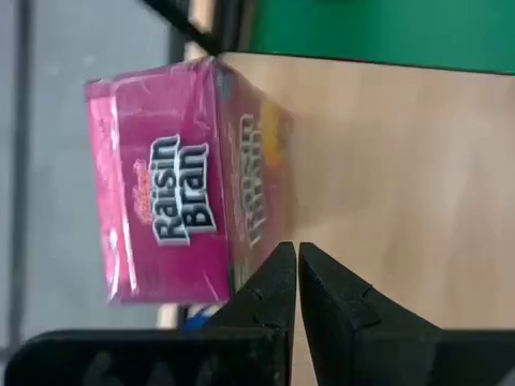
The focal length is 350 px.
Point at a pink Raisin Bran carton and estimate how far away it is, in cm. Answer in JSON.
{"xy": [189, 128], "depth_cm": 9.5}
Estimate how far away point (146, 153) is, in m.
0.098
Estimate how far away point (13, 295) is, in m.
1.397
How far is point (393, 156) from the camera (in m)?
0.197
